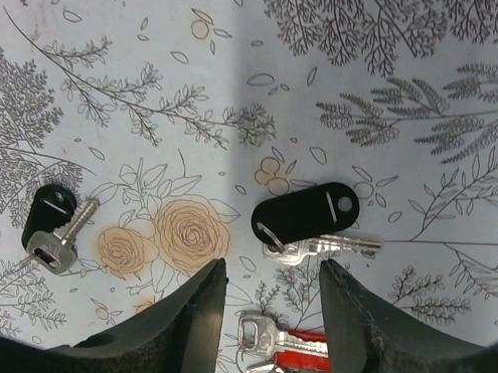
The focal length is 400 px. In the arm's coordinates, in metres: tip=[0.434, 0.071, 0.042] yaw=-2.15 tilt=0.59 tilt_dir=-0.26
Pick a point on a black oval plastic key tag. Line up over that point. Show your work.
Black oval plastic key tag: at (317, 211)
Spot straight below the gripper: (288, 236)
Error right in the picture ≈ 0.012 m
Error up in the picture ≈ 0.013 m
Picture right, in the arm's axes = (cos(yaw), sin(yaw)) = (cos(-2.15), sin(-2.15)) = (-0.547, -0.837)
Picture up, in the arm's axes = (-sin(yaw), cos(yaw)) = (0.837, -0.547)
Move = error right × picture right + error up × picture up = 0.012 × (-0.547, -0.837) + 0.013 × (0.837, -0.547) = (0.004, -0.017) m
Target = tip + move = (0.434, 0.071) + (0.004, -0.017) = (0.438, 0.054) m
Length of the move = √(0.004² + (-0.017)²) = 0.017 m
Already lined up (within 0.02 m)? 0.017 < 0.02, so yes
